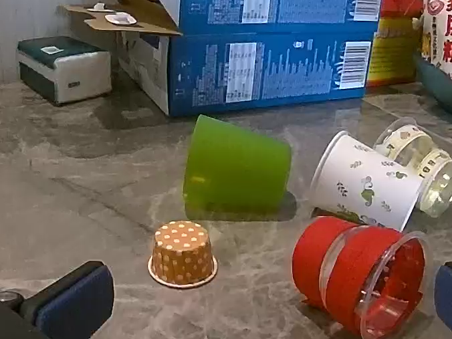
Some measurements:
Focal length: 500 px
To place the green cup at <236, 172> at the tissue pack, the robot would have to move it horizontally to the left in the image.
With the white leaf-print paper cup at <366, 182> as reference, camera depth of the tissue pack: farther.
The horizontal direction the tissue pack must move in the image to reach the orange dotted baking cup at <182, 254> is right.
Carrying the white leaf-print paper cup at <366, 182> to the green cup at <236, 172> means a horizontal move to the left in the frame.
In terms of distance from the viewer, the orange dotted baking cup at <182, 254> is, compared with the tissue pack, closer.
The orange dotted baking cup at <182, 254> is the target; the vertical direction the tissue pack needs to travel in the image is down.
The depth of the tissue pack relative to the green cup at <236, 172>, from the camera's perspective: farther.
